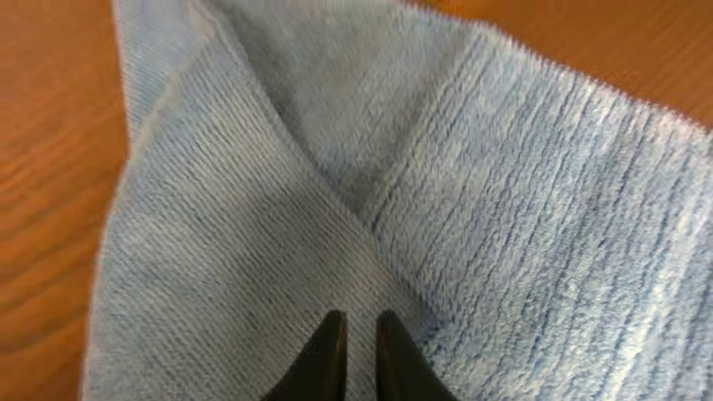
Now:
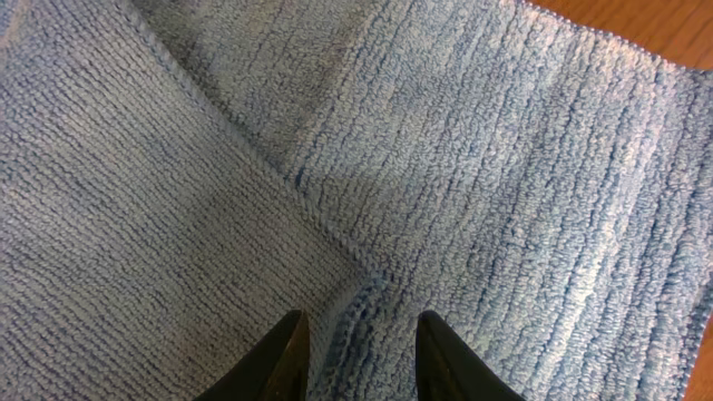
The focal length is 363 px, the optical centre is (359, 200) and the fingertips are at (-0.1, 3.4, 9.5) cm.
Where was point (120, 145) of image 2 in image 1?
[232, 187]
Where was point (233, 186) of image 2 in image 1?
[319, 227]
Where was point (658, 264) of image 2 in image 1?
[710, 329]
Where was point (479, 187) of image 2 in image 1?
[535, 242]
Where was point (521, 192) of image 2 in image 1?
[575, 249]
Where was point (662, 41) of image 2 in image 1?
out of view
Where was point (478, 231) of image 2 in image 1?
[533, 282]
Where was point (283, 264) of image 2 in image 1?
[358, 299]
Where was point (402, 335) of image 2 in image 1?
[459, 373]
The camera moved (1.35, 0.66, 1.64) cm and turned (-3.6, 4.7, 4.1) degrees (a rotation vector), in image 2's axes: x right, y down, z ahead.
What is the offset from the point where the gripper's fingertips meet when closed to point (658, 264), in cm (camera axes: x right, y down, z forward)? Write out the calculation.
Same point in image 1: (710, 329)
Lens distortion: small
With the camera's turn undone = (710, 329) rotated by (3.6, -4.7, -4.1) degrees = (658, 274)
Disparity in y = 274 - 264 = 10 px
Pixels from centre = 274 - 200 = 74 px
Depth = (focal length × move down - pixels from centre × move ahead) / disparity = (363 × 0.66 - 74 × 1.64) / 10 = (239.58 - 121.36) / 10 = 118.22 / 10 = 11.8 cm
Right of the camera ≈ 9.9 cm
Down from the camera ≈ 2.1 cm
Offset = (right, down, depth) - fingertips = (9.9, 2.1, 11.8) - (-0.1, 3.4, 9.5) = (10.0, -1.3, 2.3) cm
If I closed now, would that point be between the fingertips? no
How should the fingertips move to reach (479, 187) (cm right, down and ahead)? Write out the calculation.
Same point in image 1: (535, 242)
Lens distortion: small
With the camera's turn undone = (535, 242) rotated by (3.6, -4.7, -4.1) degrees = (501, 207)
Disparity in x = 501 - 479 = 22 px
Pixels from centre = 501 - 359 = 142 px
Depth = (focal length × move right - pixels from centre × move ahead) / disparity = (363 × 1.35 - 142 × 1.64) / 22 = (490.05 - 232.88) / 22 = 257.17 / 22 = 11.7 cm
Right of the camera = (x - centre x) × depth / focal length = (479 - 359) × 11.7 / 363 = 3.9 cm
Down from the camera = (y - centre y) × depth / focal length = (187 - 200) × 11.7 / 363 = -0.4 cm
Offset = (right, down, depth) - fingertips = (3.9, -0.4, 11.7) - (-0.1, 3.4, 9.5) = (4.0, -3.8, 2.2) cm
If I closed now, would that point be between the fingertips? no
